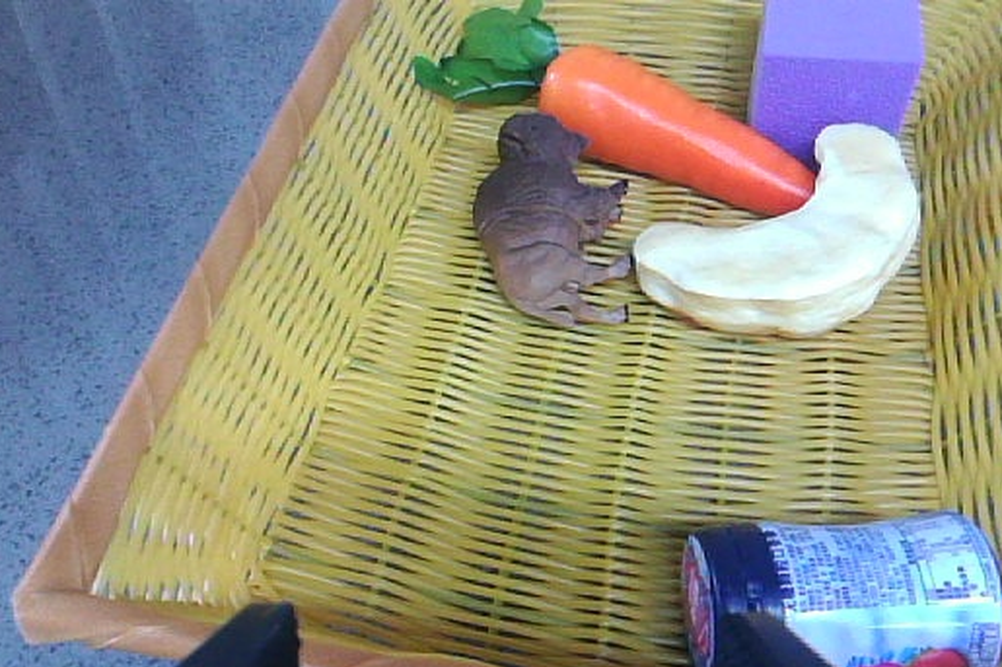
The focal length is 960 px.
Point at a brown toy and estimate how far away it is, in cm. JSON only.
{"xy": [536, 214], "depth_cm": 36.9}
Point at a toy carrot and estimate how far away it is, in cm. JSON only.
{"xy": [643, 125], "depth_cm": 39.3}
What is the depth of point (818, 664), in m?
0.100
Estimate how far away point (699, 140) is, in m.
0.390
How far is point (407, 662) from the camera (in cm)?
21.9
